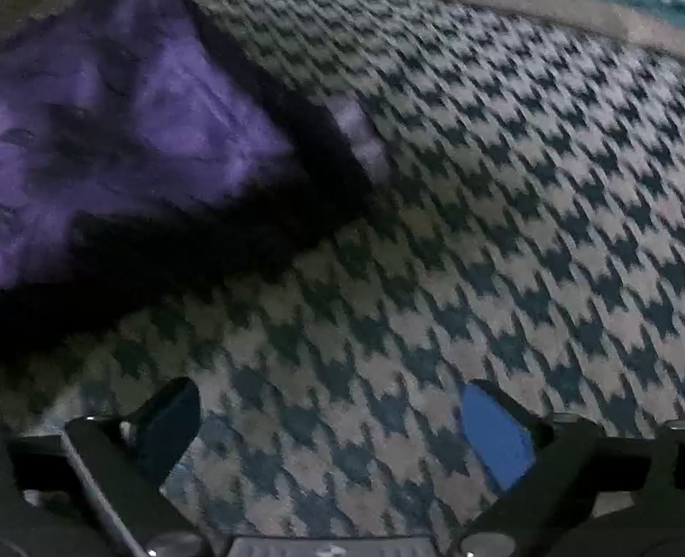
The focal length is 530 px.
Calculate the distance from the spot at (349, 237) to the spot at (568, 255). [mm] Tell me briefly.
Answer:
The spot at (349, 237) and the spot at (568, 255) are 93 mm apart.
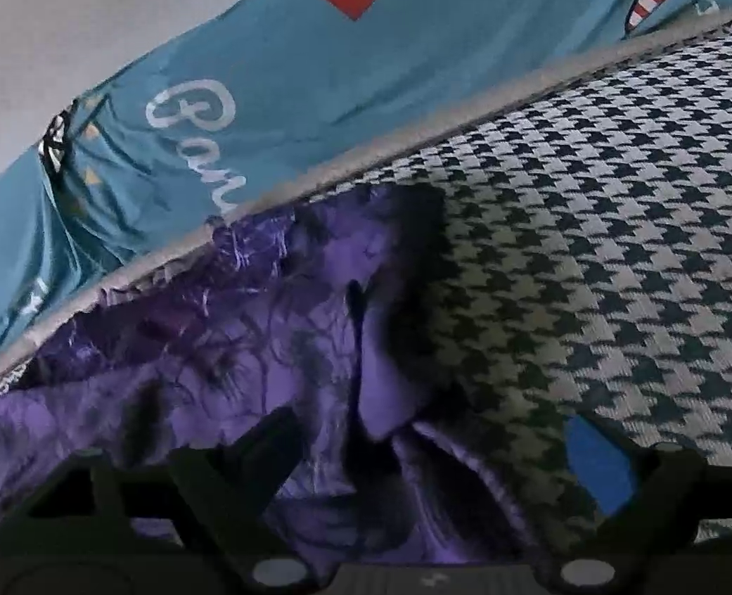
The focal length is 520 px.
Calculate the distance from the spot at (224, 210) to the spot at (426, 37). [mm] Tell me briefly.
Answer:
The spot at (224, 210) and the spot at (426, 37) are 235 mm apart.
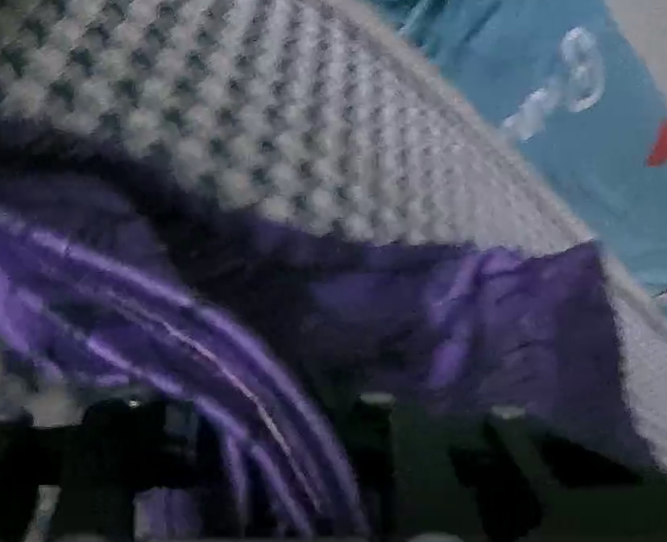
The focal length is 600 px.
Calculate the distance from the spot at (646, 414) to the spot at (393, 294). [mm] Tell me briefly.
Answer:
The spot at (646, 414) and the spot at (393, 294) are 448 mm apart.
